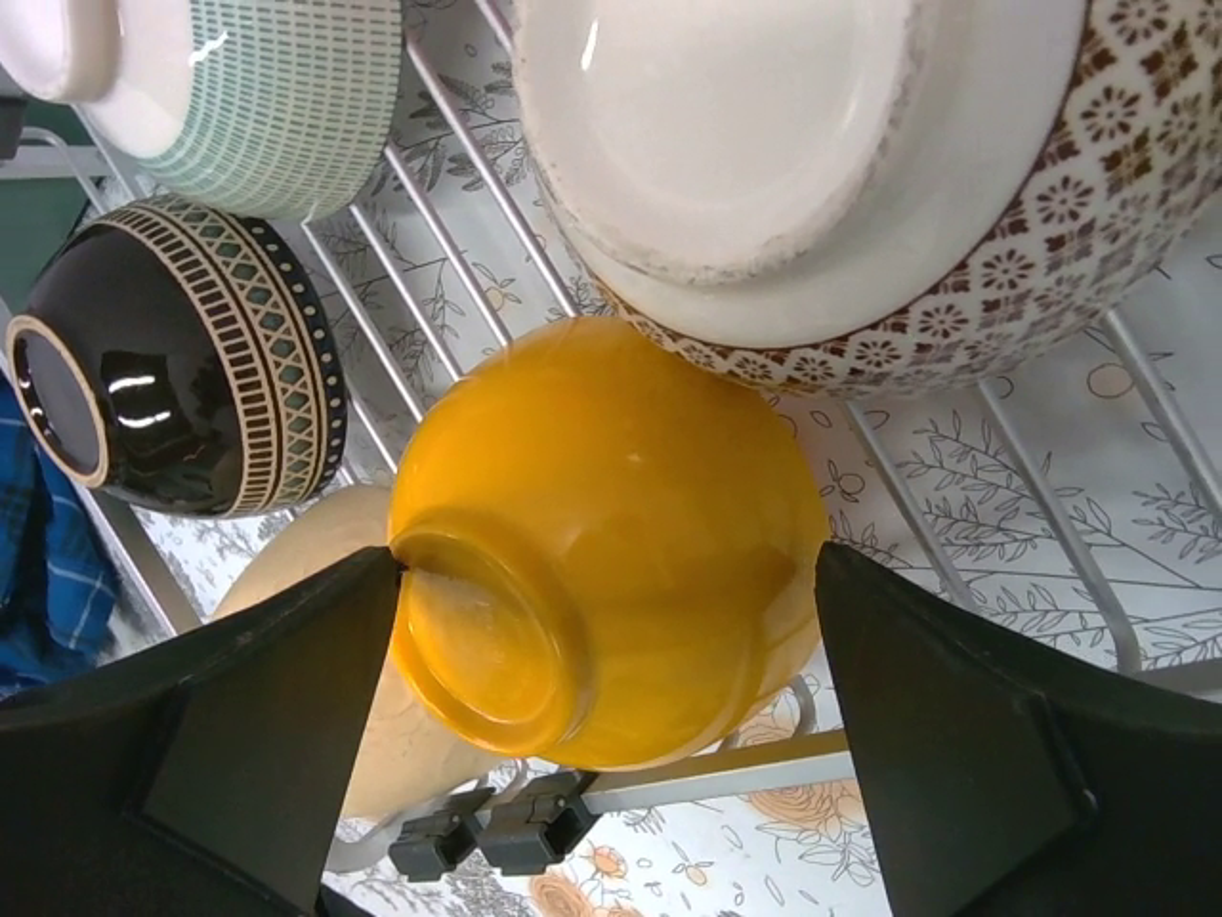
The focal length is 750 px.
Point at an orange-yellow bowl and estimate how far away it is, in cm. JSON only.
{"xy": [608, 520], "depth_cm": 13.7}
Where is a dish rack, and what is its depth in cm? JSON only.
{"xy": [808, 759], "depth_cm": 15.9}
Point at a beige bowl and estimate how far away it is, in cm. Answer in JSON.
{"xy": [409, 759], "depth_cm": 21.1}
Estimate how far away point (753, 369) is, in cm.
11.5
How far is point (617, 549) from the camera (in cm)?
13.6
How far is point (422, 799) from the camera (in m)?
0.225
